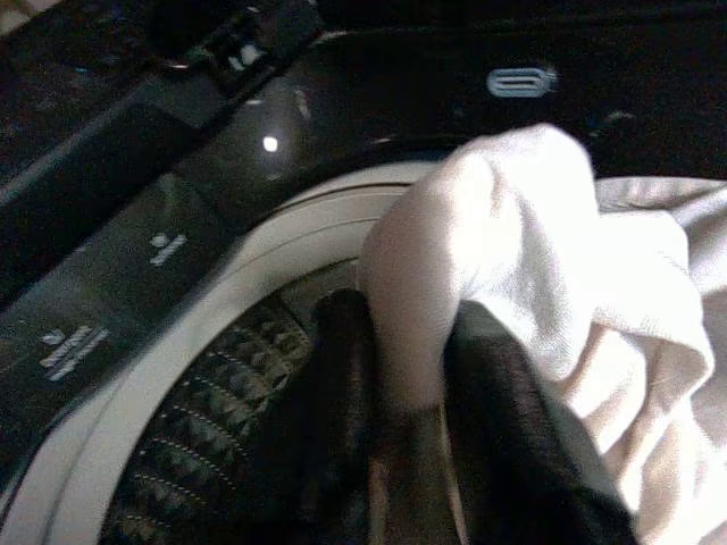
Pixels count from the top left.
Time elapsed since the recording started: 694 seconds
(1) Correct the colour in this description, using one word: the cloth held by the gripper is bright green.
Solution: White
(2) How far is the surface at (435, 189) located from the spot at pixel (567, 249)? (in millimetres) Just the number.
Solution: 33
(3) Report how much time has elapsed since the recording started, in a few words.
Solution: 694 seconds
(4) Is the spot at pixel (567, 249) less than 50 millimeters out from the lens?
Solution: No
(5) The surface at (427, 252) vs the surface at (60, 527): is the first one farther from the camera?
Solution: No
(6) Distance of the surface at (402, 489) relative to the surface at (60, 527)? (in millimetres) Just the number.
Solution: 439
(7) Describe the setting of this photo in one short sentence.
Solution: The view is over the open top of a washing machine with a metal drum.
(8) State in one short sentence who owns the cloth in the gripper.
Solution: The photo can't tell me who owns the cloth.
